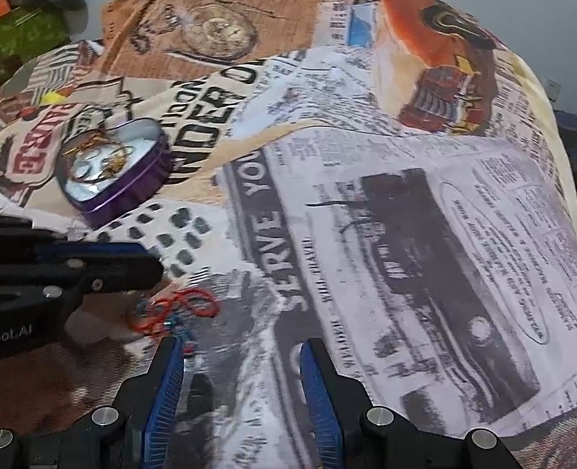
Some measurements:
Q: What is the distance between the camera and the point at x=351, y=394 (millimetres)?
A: It's roughly 87 millimetres from the lens.
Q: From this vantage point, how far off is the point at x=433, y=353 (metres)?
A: 0.161 metres from the camera.
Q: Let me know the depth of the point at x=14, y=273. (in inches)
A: 3.8 inches from the camera.
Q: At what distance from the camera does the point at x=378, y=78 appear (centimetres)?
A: Maybe 38.7 centimetres.
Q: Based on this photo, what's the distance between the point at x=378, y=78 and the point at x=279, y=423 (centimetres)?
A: I'd say 38.4 centimetres.
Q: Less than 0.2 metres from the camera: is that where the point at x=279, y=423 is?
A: Yes
